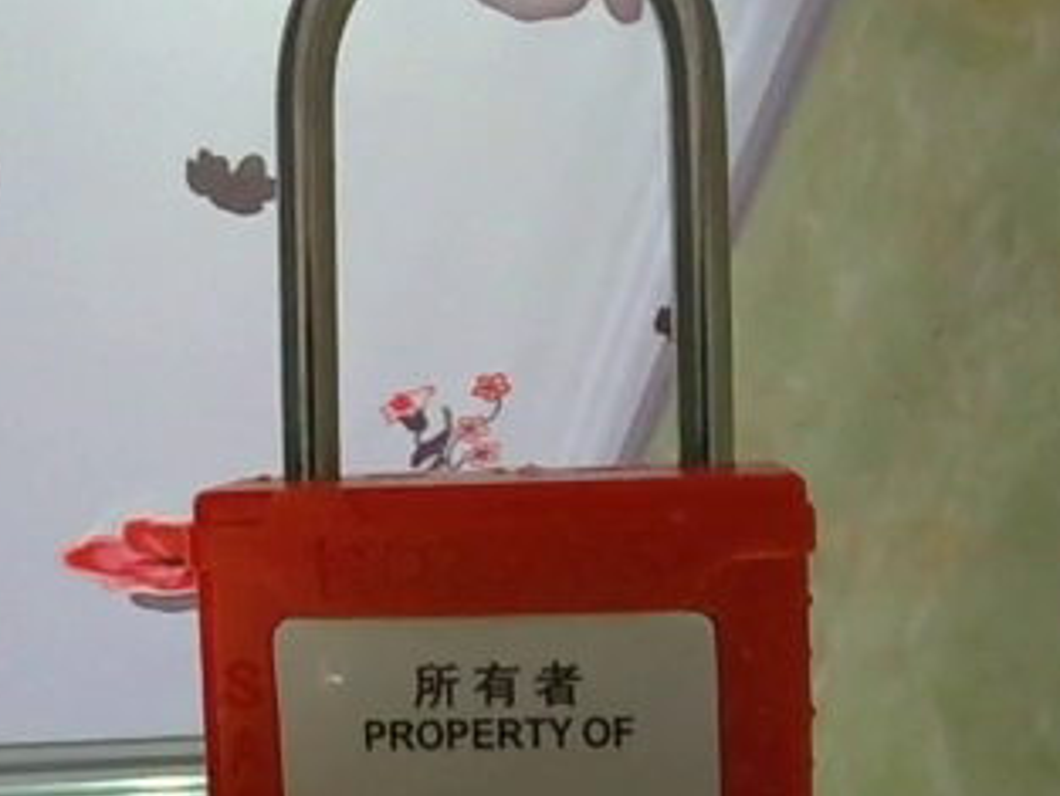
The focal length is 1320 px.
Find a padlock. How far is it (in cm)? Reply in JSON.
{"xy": [506, 699], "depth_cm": 7.9}
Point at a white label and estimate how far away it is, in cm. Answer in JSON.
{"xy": [499, 777], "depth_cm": 7.9}
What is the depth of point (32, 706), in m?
0.840
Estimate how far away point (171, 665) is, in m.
0.835
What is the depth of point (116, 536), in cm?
73.4
